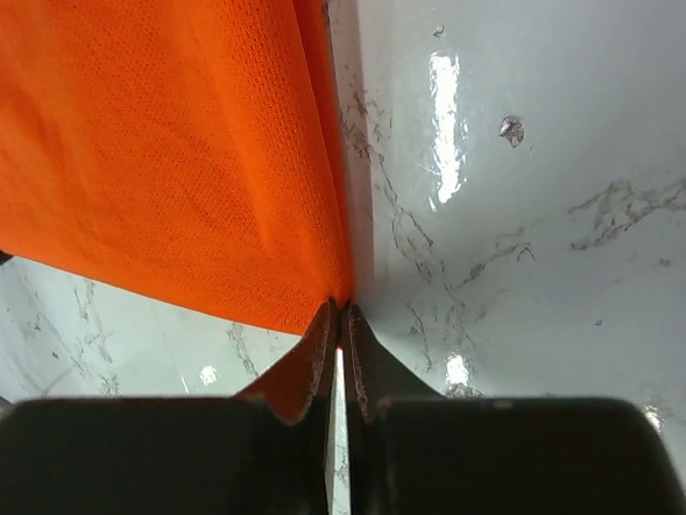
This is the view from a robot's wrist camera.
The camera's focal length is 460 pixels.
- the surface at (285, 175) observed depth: 4.9 in.
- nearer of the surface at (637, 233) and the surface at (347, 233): The surface at (637, 233).
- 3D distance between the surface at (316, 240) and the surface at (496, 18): 2.8 in.
